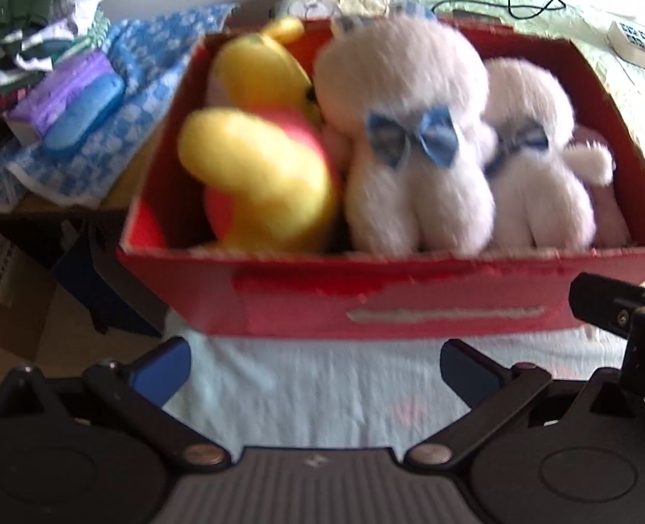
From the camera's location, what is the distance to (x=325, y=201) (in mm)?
171

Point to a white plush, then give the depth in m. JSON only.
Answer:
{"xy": [411, 130], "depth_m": 0.154}

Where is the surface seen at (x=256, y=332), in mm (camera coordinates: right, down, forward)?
(-44, 47, 251)

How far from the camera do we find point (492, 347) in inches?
9.95

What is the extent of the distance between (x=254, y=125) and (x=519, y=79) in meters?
0.14

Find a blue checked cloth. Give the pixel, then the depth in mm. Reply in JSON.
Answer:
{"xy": [141, 68], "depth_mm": 468}

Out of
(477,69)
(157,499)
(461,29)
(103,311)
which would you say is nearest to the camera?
(157,499)

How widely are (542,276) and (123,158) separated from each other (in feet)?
1.37

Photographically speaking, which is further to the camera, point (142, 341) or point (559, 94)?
point (142, 341)

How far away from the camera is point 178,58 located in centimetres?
46.2

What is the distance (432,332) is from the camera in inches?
9.64

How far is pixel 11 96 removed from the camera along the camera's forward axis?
40.7 centimetres

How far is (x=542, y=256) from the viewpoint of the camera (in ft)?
0.47

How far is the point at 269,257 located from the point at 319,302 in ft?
0.15

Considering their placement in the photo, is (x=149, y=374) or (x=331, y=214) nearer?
(x=149, y=374)

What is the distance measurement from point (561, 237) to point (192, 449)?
17.6cm

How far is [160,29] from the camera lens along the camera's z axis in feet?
1.71

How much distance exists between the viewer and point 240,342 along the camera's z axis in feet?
0.88

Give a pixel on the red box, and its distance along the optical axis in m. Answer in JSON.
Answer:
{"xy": [411, 302], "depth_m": 0.191}

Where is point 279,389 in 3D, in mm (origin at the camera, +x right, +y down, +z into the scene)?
(-29, 87, 253)
